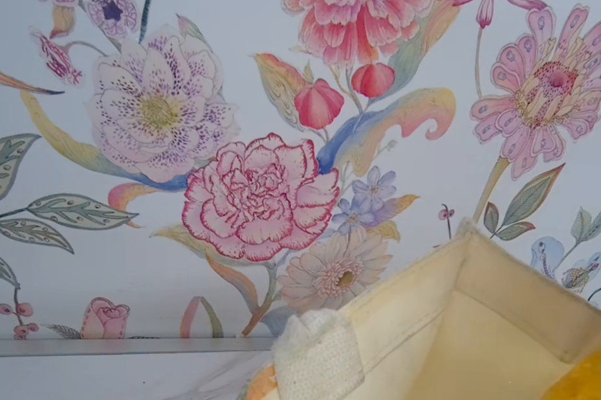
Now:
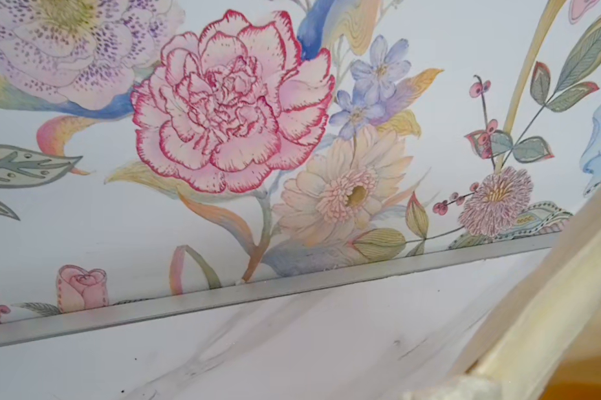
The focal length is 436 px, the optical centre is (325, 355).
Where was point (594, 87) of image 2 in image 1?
[531, 226]
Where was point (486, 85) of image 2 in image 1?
[450, 212]
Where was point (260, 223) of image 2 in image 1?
[265, 288]
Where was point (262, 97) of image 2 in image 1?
[284, 194]
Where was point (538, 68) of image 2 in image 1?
[489, 206]
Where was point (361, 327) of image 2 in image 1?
hidden
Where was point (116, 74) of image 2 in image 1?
[181, 161]
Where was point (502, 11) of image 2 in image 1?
[463, 164]
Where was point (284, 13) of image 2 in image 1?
[309, 141]
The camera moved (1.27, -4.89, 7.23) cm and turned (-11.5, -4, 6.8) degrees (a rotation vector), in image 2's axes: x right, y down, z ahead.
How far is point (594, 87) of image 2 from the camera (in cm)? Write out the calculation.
In image 1: (531, 226)
Lens distortion: small, but non-square pixels can throw off triangulation
Depth by eye ≈ 41.5 cm
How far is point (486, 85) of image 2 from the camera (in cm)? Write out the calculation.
In image 1: (450, 212)
Lens distortion: small, but non-square pixels can throw off triangulation
Depth by eye ≈ 37.7 cm
